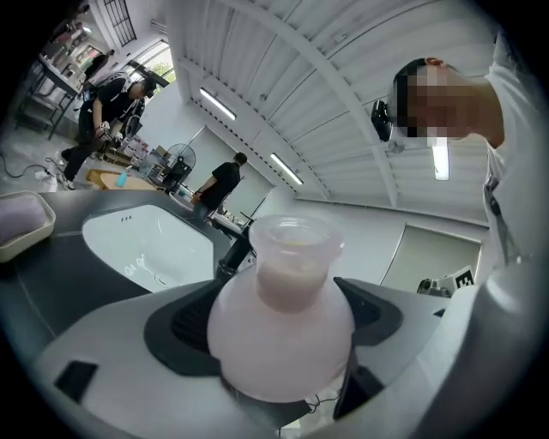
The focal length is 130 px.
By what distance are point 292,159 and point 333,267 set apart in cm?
269.3

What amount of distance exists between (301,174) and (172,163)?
3827mm

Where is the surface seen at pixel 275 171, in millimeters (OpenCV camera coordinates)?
(-46, -1757, 4618)

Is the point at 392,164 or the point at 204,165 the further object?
the point at 204,165

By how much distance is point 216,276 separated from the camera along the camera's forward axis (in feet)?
1.080

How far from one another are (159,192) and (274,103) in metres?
2.486

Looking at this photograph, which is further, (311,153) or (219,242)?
(311,153)

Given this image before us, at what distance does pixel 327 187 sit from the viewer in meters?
3.476

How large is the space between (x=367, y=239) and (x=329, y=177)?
1.708 metres

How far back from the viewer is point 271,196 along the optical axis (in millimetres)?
4927

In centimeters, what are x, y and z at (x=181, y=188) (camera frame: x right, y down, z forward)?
(-299.4, -95.0, 346.5)

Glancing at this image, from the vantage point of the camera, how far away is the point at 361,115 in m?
1.178

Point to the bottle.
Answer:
(287,291)

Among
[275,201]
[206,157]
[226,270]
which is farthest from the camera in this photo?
[275,201]

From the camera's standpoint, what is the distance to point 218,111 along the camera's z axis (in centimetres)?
293.7

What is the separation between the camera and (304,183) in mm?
4083

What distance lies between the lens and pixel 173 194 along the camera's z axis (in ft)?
6.215

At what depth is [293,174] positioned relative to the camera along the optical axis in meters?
3.281

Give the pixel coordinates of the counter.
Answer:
(52, 283)
